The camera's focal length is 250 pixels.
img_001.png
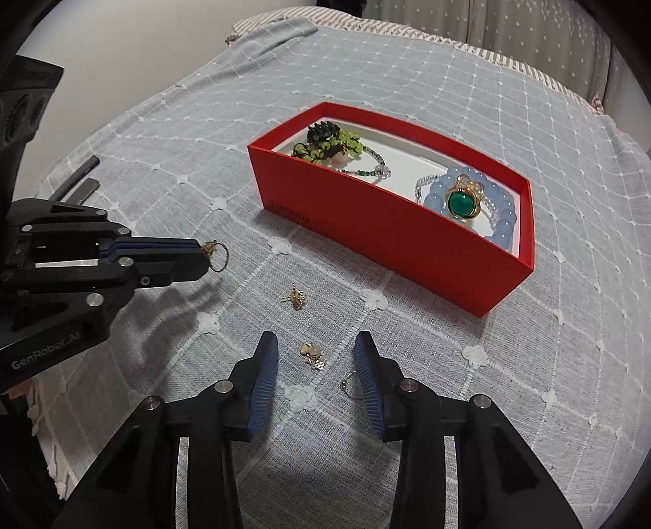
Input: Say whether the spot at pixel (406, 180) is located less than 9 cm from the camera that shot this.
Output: no
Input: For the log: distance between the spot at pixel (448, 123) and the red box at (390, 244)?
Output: About 31.2 cm.
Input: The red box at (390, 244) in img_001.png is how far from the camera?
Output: 13.8 cm from the camera.
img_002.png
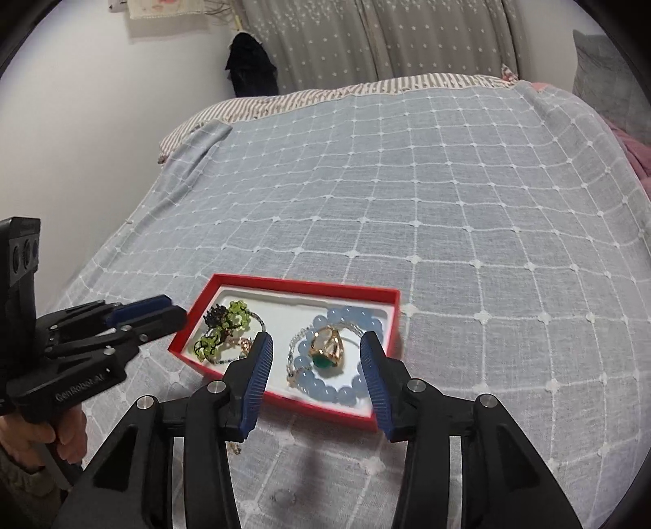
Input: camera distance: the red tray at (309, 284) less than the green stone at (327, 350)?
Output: no
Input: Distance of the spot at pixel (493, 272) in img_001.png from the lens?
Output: 10.3 cm.
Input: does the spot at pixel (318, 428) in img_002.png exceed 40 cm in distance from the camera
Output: no
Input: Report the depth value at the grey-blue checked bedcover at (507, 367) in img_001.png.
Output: It's about 11.0 cm away.
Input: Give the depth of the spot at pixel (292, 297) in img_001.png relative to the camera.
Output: Roughly 14.7 cm from the viewpoint.
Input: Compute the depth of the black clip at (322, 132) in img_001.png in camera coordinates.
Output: The camera is 15.7 cm from the black clip at (322, 132) in img_001.png.
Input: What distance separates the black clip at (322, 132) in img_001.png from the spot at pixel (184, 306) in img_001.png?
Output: Close to 15.1 cm.
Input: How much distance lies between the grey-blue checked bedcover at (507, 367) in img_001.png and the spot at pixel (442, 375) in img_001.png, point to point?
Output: 4.8 cm
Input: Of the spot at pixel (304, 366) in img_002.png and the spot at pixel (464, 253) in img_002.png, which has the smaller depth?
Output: The closer one is the spot at pixel (304, 366) in img_002.png.
